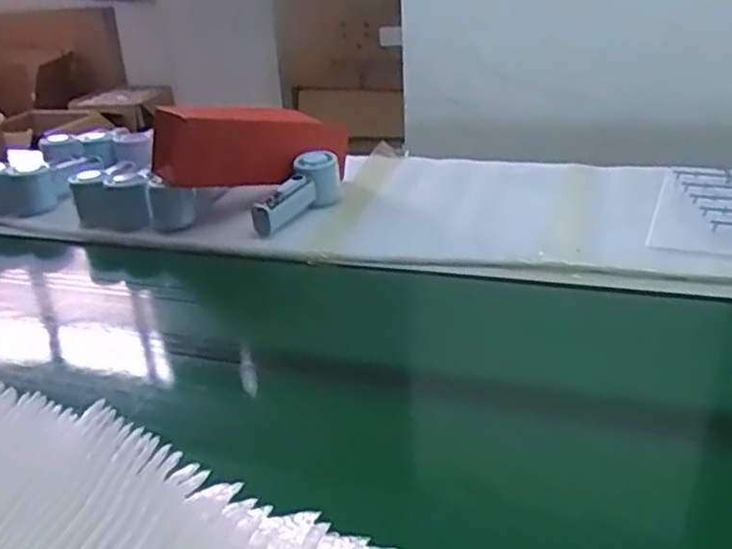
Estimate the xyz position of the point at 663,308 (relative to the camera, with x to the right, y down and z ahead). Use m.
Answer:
(0.414, 0.047, 1.045)

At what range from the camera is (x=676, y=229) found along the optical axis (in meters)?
0.814

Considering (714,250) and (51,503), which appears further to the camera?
(714,250)

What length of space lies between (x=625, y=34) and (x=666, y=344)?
559 millimetres

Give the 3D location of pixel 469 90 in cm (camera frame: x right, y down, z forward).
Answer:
(19.2, -34.3, 137.9)

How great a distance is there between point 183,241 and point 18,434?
0.525 meters

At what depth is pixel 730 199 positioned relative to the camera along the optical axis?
86.6cm

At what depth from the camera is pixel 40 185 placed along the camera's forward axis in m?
1.003

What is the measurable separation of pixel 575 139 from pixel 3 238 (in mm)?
987

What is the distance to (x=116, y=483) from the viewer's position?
1.238ft

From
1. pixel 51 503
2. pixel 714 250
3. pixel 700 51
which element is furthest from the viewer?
pixel 700 51

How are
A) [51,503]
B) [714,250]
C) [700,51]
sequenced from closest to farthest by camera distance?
1. [51,503]
2. [714,250]
3. [700,51]

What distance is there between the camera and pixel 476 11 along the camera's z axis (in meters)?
1.308

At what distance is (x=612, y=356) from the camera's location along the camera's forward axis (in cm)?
107.8

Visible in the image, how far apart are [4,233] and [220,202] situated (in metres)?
0.320

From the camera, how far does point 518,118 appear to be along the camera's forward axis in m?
1.385

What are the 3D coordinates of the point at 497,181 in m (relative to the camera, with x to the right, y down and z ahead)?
(0.179, -0.128, 1.015)

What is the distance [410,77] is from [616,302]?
0.576 m

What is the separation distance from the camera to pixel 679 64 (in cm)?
126.2

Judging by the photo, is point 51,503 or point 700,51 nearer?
point 51,503

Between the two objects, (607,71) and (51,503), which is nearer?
(51,503)

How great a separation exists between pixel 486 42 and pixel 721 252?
2.326ft

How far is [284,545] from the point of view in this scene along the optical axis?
0.375m
